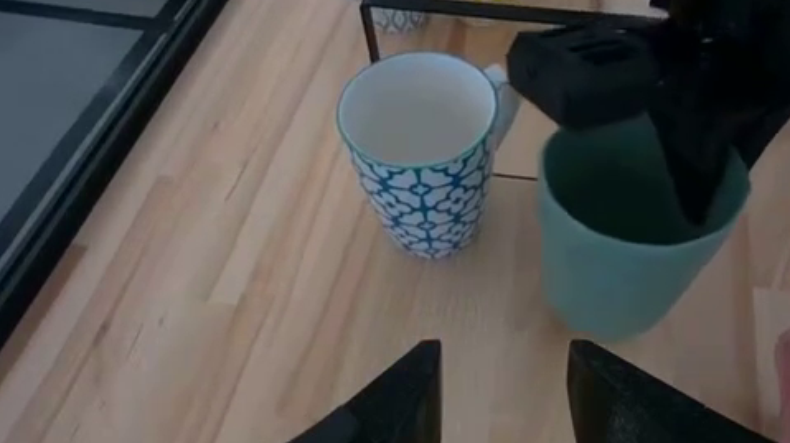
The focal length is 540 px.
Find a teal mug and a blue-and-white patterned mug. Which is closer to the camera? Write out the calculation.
Teal mug: pixel (629, 252), depth ≈ 21.5 cm
Blue-and-white patterned mug: pixel (426, 107), depth ≈ 29.1 cm
Comparison: 21.5 < 29.1
Closer: teal mug
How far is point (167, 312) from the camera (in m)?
0.392
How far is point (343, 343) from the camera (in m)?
0.377
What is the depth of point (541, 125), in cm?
46.9
